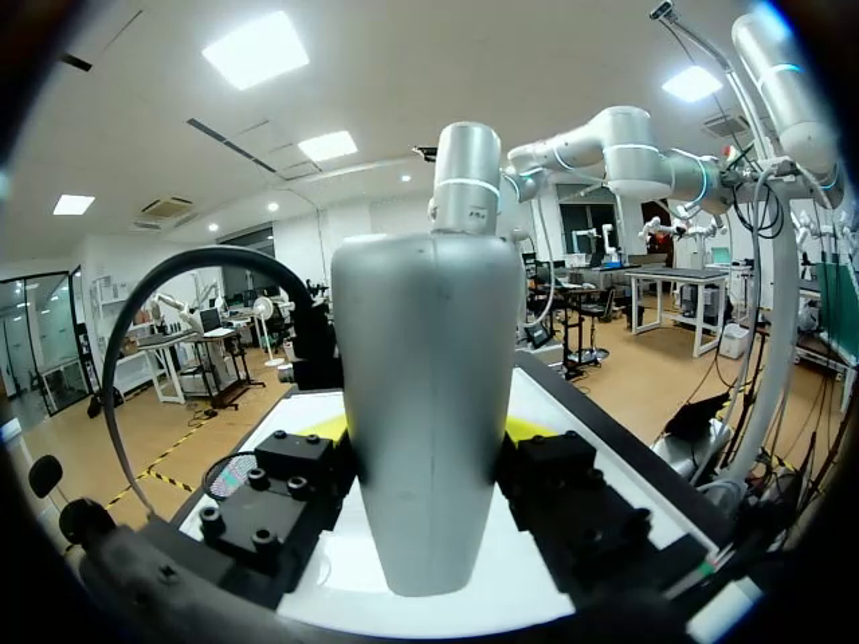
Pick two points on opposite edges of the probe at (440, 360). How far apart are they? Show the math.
True size ≈ 5.0 cm
Edge pixels: (344, 368), (513, 354)
Size in the image = √((513 - 344)² + (368 - 354)²) = 170 px
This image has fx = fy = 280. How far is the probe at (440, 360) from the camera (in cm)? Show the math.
Distance = focal length · true size / size in the image = 280 · 5.0 / 170 = 8.2 cm
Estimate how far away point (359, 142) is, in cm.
287.8
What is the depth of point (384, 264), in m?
0.070
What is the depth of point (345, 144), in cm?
280.0
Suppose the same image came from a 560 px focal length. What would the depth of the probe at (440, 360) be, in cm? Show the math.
Distance = focal length · true size / size in the image = 560 · 5.0 / 170 = 16.5 cm
